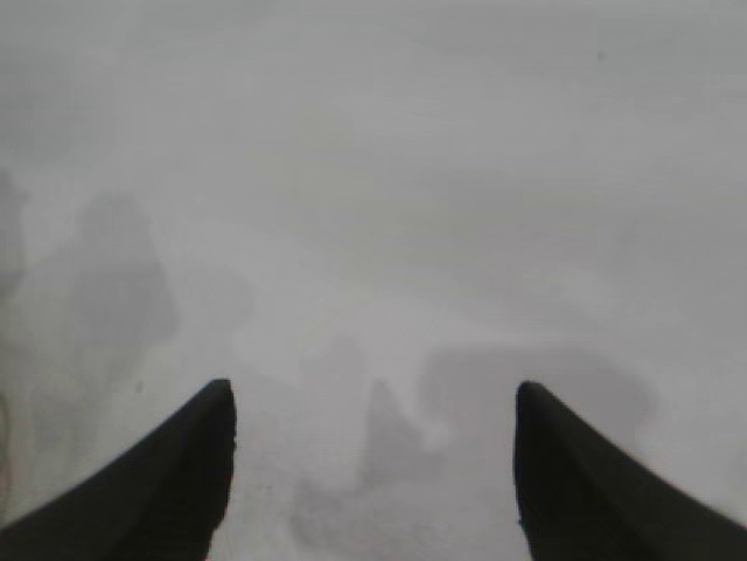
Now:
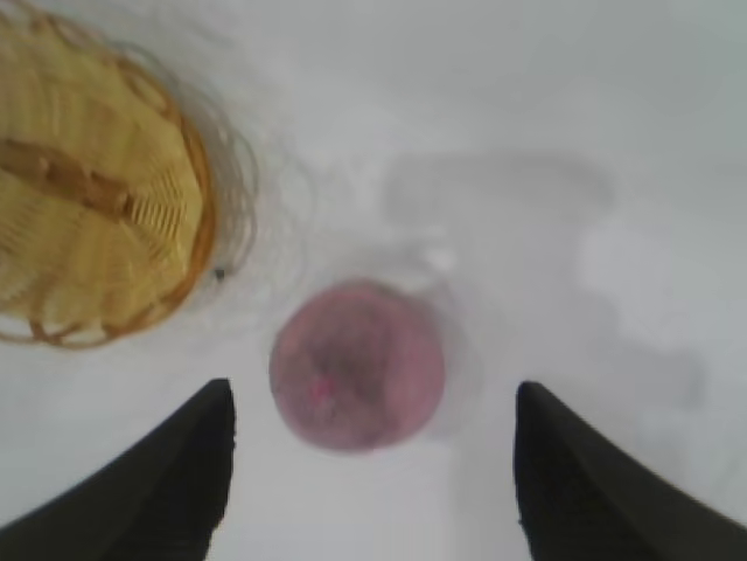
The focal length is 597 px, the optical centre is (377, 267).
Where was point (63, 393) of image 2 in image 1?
out of view
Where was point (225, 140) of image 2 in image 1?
hidden
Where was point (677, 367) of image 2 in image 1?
out of view
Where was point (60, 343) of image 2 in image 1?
out of view
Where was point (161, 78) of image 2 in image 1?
hidden
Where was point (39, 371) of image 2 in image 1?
out of view
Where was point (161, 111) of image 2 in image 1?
hidden
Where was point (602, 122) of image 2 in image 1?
hidden
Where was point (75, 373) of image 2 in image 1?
out of view
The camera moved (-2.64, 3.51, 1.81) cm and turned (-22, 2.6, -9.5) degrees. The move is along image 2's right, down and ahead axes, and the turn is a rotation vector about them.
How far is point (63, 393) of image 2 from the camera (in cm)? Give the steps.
Match in image 1: out of view, so can't triangulate
Depth: about 26.1 cm
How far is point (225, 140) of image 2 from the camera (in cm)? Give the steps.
Match in image 1: hidden, so can't triangulate
Depth: about 24.1 cm
